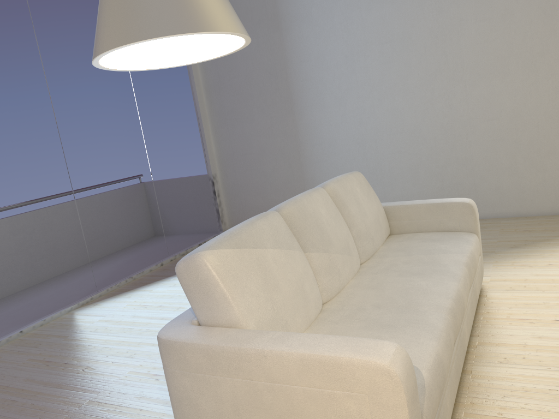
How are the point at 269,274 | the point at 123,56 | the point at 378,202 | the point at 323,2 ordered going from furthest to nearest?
the point at 323,2, the point at 378,202, the point at 269,274, the point at 123,56

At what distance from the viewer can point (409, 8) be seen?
463 centimetres

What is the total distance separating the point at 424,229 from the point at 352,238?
77 cm

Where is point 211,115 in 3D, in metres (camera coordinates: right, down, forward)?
(-0.83, -1.15, 5.89)

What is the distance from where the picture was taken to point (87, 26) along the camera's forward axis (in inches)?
174

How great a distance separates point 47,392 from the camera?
8.75ft

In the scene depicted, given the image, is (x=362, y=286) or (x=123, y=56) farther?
(x=362, y=286)

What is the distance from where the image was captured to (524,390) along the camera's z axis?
6.53 ft

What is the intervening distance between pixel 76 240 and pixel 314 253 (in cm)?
269

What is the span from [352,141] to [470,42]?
1464mm

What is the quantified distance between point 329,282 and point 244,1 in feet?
13.4

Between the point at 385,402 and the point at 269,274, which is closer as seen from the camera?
the point at 385,402

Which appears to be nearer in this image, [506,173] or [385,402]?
[385,402]

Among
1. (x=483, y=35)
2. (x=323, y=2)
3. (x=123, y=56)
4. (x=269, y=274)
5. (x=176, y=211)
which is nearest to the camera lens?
(x=123, y=56)

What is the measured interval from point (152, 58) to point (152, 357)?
104 inches

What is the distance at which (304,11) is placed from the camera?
508 cm

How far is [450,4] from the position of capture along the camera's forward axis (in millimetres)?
4460

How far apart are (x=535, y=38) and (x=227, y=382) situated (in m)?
4.13

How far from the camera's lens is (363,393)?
4.42 feet

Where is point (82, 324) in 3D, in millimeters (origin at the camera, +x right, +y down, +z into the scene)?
(-1495, 871, 3667)

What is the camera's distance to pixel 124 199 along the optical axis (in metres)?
4.68

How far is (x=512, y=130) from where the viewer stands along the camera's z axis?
447 centimetres

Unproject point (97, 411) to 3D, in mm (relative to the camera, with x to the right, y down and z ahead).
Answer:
(-892, 994, 2380)
